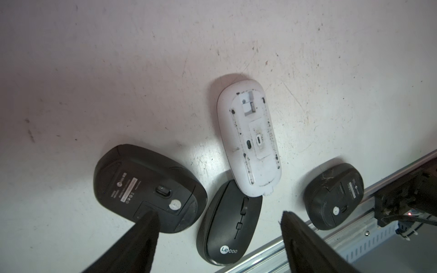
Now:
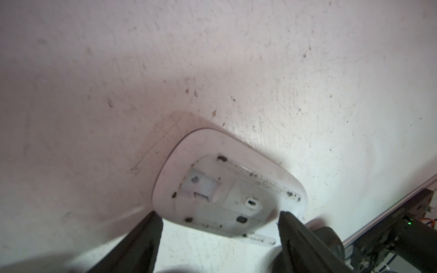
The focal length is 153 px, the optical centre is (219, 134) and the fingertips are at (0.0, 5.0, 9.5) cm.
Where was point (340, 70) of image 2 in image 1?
[344, 39]
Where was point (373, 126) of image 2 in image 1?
[377, 83]
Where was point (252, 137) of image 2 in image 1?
[288, 81]
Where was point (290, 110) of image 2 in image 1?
[312, 64]
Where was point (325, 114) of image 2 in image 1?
[336, 70]
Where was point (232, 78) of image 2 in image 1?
[276, 42]
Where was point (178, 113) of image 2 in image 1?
[248, 61]
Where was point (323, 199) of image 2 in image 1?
[342, 140]
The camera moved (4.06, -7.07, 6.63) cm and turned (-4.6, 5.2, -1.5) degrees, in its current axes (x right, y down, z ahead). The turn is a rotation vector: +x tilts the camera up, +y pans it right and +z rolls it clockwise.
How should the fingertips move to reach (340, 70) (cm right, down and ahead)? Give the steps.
In image 1: (344, 39)
Lens distortion: small, but non-square pixels can throw off triangulation
Depth by eye: about 12.1 cm
Right of the camera: about 9.6 cm
Down from the camera: about -4.8 cm
From the fingertips = (right, down, depth) - fingertips = (9.6, -4.8, 12.1) - (0.0, 5.0, 9.5) = (9.6, -9.8, 2.6) cm
Would closing now pinch that exact spot? no
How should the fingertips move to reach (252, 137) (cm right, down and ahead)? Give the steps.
In image 1: (288, 81)
Lens distortion: small, but non-square pixels can throw off triangulation
Depth by eye: about 10.9 cm
Right of the camera = (x - centre x) * depth / focal length = (252 - 219) * 10.9 / 153 = 2.4 cm
Down from the camera = (y - centre y) * depth / focal length = (137 - 134) * 10.9 / 153 = 0.2 cm
From the fingertips = (right, down, depth) - fingertips = (2.4, 0.2, 10.9) - (0.0, 5.0, 9.5) = (2.4, -4.8, 1.4) cm
Would closing now pinch that exact spot? no
